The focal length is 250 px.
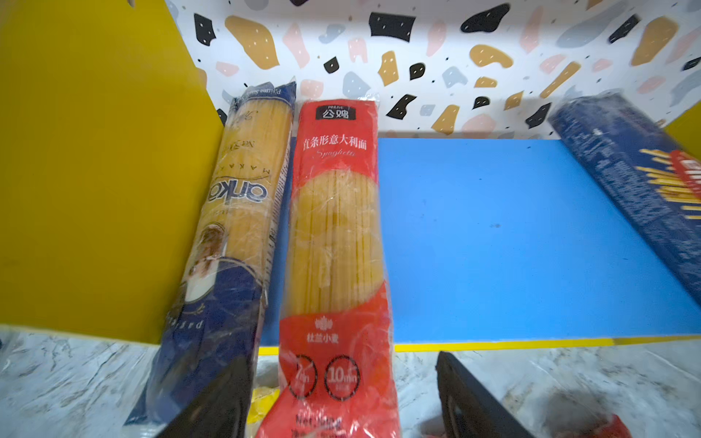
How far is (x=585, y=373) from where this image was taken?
1.010 feet

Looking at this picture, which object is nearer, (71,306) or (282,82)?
(71,306)

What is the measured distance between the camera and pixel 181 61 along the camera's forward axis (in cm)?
19.1

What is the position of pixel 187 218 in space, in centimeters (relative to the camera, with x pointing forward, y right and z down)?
(19.4, -12.5, -0.9)

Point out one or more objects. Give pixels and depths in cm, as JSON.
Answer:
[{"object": "red pack", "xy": [336, 227], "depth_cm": 18.6}, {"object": "blue-ended pack", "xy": [235, 211], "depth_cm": 19.1}]

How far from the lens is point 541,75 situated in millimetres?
344

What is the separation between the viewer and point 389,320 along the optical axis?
0.172 meters

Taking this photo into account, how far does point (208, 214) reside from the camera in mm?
193

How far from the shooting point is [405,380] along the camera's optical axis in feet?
0.985

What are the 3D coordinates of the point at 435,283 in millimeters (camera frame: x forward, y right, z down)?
(204, 74, 41)

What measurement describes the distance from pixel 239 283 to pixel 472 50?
1.215ft

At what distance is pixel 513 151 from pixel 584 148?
6.3 centimetres

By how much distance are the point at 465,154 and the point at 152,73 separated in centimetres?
27.7

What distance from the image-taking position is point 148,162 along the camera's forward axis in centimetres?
15.6

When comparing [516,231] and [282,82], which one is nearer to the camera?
[516,231]

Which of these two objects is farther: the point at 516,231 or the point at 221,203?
the point at 516,231

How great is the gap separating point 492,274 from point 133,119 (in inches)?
10.86

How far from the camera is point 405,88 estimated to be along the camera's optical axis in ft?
1.141
